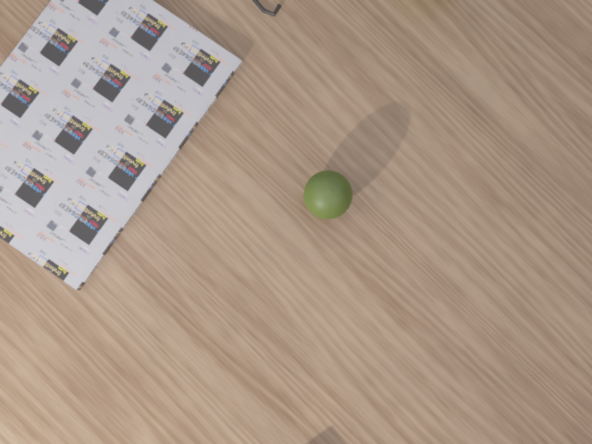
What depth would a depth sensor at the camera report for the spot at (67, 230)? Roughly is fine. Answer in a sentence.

The range from the camera to the spot at (67, 230) is 61 cm.

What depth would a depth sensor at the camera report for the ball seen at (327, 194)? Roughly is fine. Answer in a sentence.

The range from the camera to the ball seen at (327, 194) is 59 cm.

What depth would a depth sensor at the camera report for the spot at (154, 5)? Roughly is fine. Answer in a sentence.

The range from the camera to the spot at (154, 5) is 64 cm.

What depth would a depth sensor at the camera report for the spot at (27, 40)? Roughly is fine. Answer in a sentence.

The range from the camera to the spot at (27, 40) is 63 cm.

